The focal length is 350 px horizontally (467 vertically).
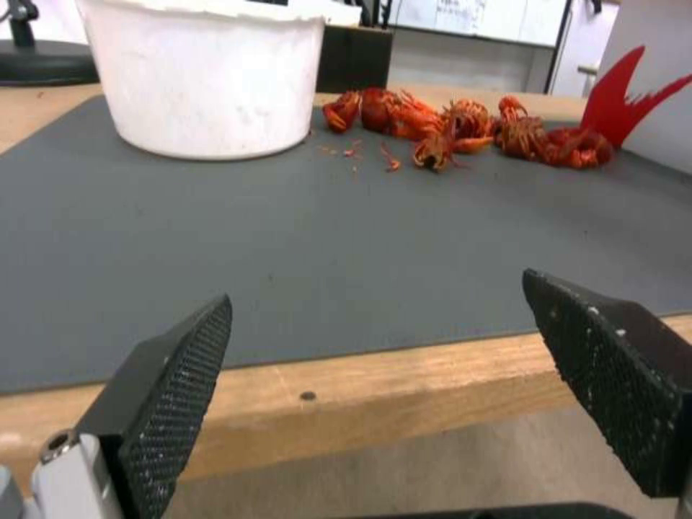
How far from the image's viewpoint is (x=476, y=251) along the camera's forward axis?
0.229 m

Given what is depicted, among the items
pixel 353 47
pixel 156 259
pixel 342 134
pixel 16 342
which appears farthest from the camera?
pixel 353 47

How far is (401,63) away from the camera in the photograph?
2714 millimetres

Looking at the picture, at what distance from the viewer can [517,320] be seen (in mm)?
181

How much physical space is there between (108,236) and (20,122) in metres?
0.232

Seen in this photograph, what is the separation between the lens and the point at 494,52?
286.6 cm

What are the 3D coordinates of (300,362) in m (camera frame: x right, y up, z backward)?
(-0.019, -0.032, -0.147)

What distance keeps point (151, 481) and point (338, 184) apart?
0.231 m

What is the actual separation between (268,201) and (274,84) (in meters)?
0.088

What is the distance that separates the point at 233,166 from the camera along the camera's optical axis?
295 millimetres

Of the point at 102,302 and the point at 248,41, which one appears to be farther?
the point at 248,41

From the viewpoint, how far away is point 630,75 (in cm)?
45.5

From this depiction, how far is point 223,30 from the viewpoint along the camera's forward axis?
249 millimetres

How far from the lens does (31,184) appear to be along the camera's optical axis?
0.235 metres

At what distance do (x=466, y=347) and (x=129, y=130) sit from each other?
297 millimetres

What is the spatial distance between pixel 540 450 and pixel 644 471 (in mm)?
1224

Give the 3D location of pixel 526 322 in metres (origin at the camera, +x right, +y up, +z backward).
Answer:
(0.094, -0.023, -0.180)

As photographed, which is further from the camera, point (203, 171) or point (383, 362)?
point (203, 171)

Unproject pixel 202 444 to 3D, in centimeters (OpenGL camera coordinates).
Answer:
(-5.2, -4.9, -12.6)

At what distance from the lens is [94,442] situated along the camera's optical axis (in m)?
0.067

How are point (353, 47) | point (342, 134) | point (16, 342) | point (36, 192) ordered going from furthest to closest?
point (353, 47) → point (342, 134) → point (36, 192) → point (16, 342)

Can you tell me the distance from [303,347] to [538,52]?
3416 mm

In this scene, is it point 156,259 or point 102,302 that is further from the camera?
point 156,259
